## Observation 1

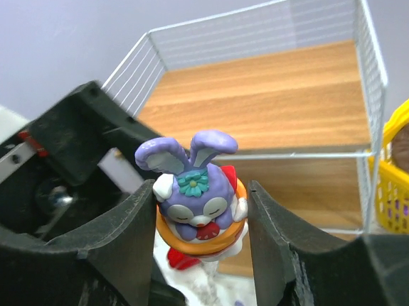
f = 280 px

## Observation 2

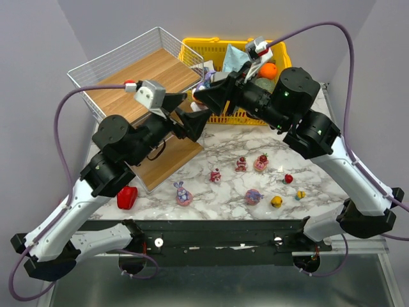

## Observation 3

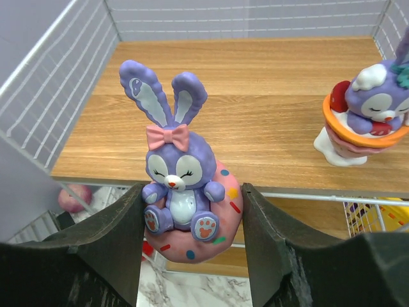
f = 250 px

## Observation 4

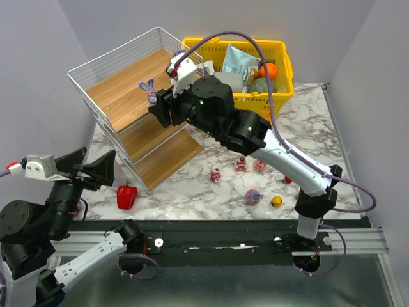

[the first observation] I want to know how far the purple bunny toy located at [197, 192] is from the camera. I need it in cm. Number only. 12.3
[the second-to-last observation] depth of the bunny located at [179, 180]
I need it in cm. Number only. 12.1
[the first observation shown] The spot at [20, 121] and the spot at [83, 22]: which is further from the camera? spot at [83, 22]
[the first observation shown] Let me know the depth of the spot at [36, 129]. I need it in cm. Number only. 17.5
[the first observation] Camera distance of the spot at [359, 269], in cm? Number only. 3.7
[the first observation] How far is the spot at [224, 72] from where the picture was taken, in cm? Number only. 40.7
